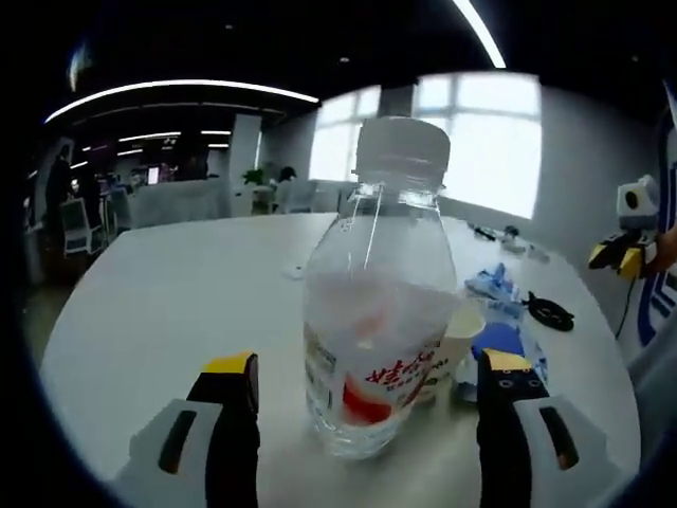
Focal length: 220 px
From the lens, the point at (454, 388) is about 16.4 cm away.
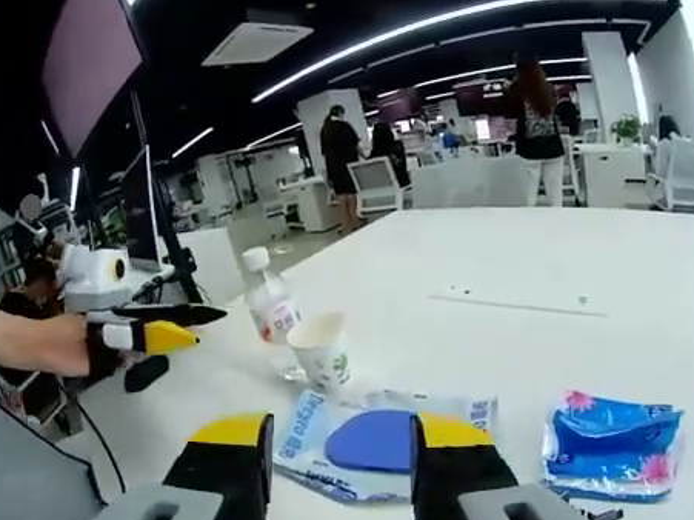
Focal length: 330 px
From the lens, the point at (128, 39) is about 34.6 cm away.
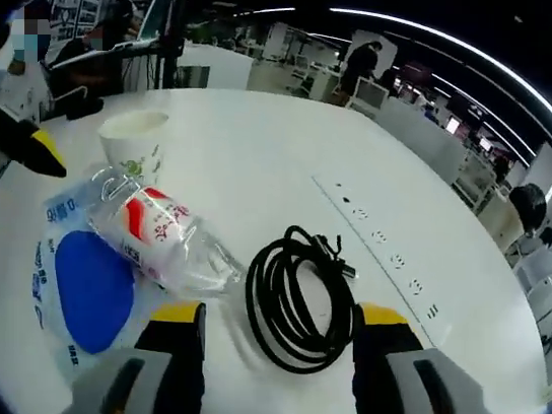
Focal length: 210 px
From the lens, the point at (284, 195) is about 26.9 cm away.
